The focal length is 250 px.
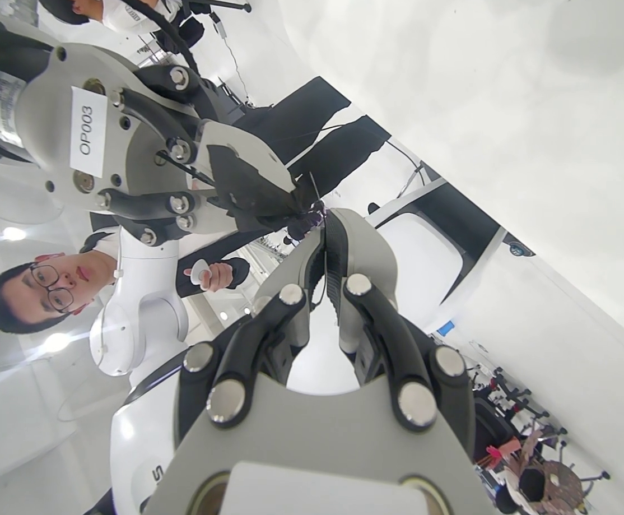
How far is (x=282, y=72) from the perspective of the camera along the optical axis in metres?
2.226

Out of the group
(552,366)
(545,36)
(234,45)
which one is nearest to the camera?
(545,36)

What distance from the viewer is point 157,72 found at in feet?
0.334

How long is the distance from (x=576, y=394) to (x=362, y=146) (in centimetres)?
292.3

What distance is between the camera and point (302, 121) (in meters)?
0.723

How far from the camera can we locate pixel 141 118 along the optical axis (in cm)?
9.7

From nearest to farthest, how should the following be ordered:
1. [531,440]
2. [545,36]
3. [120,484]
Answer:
[545,36]
[120,484]
[531,440]

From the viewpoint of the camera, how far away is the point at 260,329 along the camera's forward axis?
0.079m

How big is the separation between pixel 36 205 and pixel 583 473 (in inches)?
333.99

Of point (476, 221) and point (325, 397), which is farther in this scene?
point (476, 221)

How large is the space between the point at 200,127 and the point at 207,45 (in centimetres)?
483.7

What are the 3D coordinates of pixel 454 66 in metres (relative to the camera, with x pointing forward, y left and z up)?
(0.201, -0.131, 0.176)

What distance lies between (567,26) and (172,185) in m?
0.253

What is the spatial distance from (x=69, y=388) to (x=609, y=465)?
275.15 inches

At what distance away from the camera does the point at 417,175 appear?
1620mm

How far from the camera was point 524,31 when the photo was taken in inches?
5.68

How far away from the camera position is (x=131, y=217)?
11.7 cm

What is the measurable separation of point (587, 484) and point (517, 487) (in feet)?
2.694

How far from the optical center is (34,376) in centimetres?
419.6

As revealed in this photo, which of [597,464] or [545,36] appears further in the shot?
[597,464]

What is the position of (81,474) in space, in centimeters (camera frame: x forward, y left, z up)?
(416.7, 327.2, -304.6)

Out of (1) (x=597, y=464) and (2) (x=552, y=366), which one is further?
(1) (x=597, y=464)

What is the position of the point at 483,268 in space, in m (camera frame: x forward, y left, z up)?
(0.499, -0.353, -0.020)
